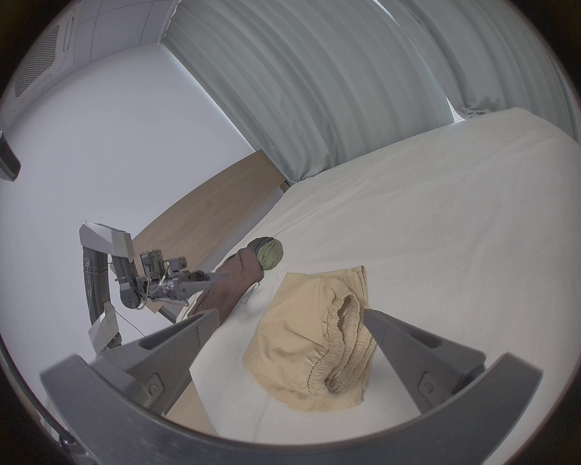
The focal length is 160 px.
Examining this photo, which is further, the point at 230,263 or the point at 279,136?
the point at 279,136

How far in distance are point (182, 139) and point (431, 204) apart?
152.5cm

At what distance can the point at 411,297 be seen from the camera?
0.663 ft

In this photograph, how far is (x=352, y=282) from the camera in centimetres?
28.9

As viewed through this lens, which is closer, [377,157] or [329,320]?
[329,320]

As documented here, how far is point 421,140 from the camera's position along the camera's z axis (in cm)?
60.7

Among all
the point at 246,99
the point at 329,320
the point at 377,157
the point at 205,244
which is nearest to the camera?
the point at 329,320

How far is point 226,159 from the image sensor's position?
1213 millimetres

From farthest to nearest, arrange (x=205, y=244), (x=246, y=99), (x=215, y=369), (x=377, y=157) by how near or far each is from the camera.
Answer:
(x=246, y=99) → (x=205, y=244) → (x=377, y=157) → (x=215, y=369)

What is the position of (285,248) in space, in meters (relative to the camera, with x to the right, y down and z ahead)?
(-0.016, 0.059, 0.610)

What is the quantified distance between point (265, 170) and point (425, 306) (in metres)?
1.446

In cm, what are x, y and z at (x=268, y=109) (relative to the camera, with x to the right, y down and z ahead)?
(-17.4, -101.9, 108.8)

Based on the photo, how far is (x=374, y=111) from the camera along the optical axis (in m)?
0.774

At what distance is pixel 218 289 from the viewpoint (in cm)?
54.2

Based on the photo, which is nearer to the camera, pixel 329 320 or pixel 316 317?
pixel 329 320

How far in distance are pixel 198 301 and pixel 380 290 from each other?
624mm

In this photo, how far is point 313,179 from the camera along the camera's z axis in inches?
48.70

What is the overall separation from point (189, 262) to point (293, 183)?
1.121 m

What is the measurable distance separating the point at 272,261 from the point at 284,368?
373mm

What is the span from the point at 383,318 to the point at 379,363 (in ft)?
0.596

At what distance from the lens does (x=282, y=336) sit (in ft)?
0.830

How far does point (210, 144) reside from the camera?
1.134 metres

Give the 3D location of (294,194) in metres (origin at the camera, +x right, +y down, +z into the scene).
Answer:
(0.038, -0.301, 1.197)
